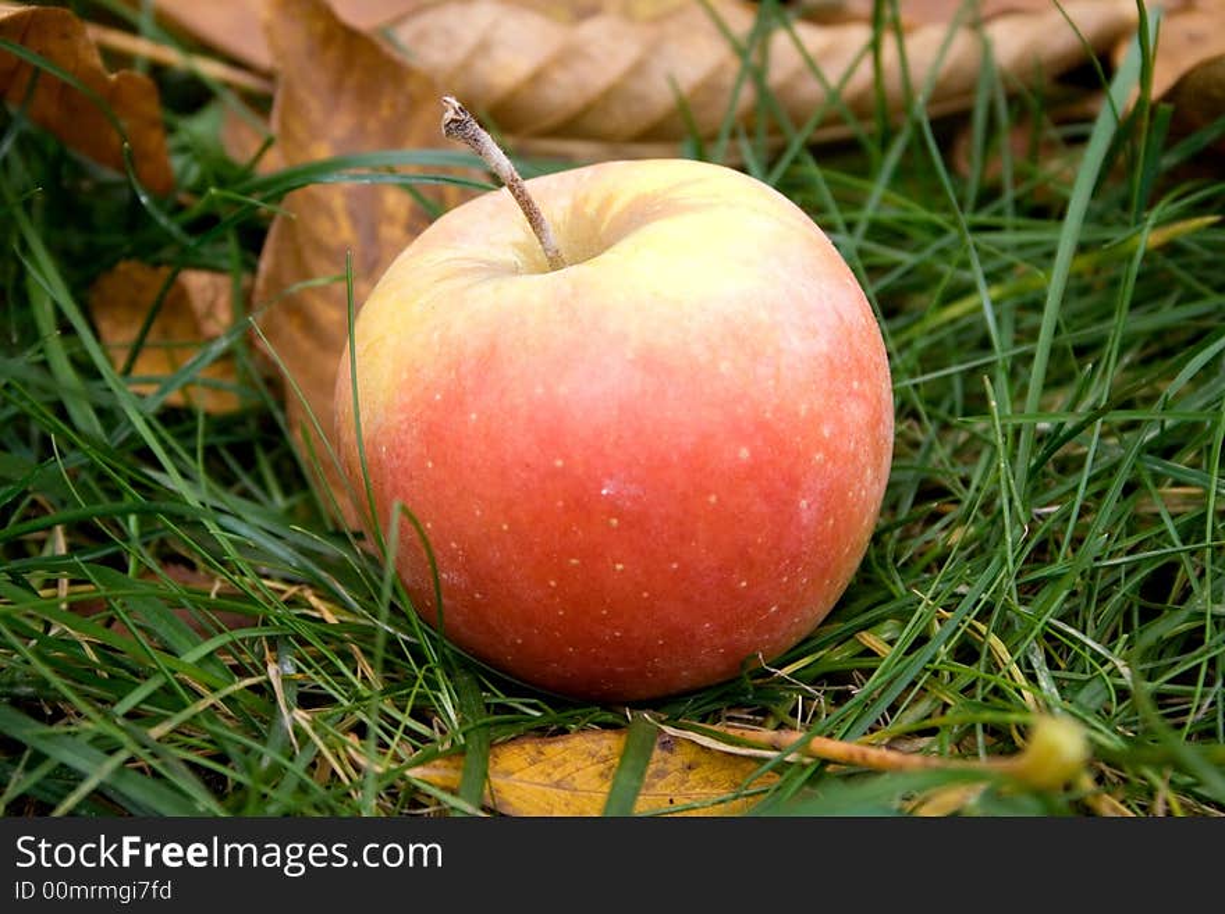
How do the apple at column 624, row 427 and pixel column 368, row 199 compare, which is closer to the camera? The apple at column 624, row 427 is closer to the camera.
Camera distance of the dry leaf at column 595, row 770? Its depth is about 9.8 inches.
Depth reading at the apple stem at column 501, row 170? Estimated at 9.9 inches.
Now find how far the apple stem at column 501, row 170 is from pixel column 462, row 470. I get 1.8 inches.
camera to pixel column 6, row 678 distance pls Its depth is about 9.9 inches.
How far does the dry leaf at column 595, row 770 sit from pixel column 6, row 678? Roughly 3.3 inches.
